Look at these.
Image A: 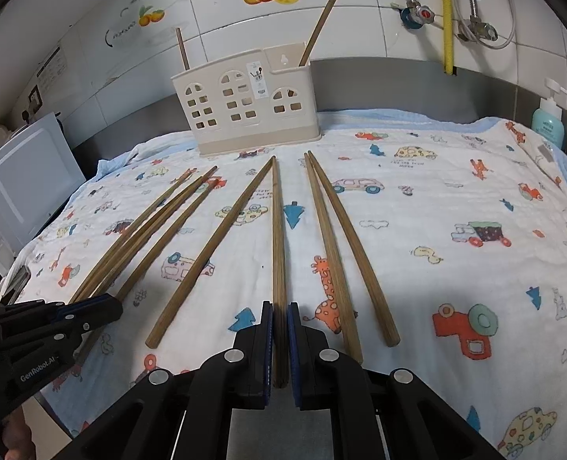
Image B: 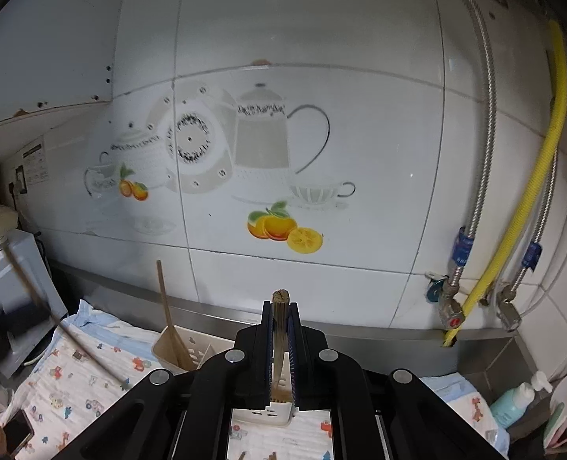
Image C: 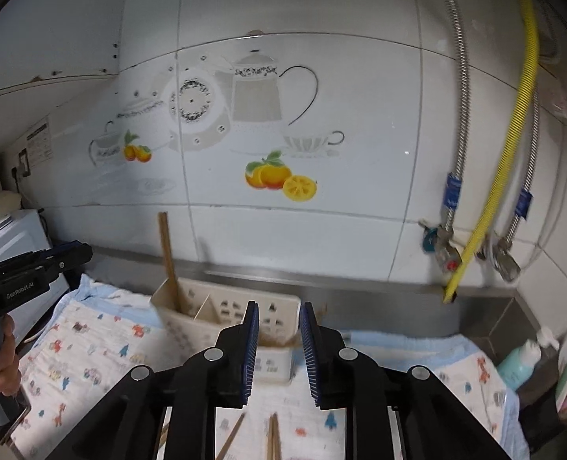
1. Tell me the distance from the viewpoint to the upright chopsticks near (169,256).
12.3 inches
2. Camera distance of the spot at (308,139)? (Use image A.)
12.6 inches
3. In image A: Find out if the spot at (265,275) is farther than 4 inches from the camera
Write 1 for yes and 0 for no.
1
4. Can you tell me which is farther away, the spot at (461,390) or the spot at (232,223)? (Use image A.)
The spot at (232,223)
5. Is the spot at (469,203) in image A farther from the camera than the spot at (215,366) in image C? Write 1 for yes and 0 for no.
1
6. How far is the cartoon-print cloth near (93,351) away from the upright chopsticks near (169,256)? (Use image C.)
11.4 inches
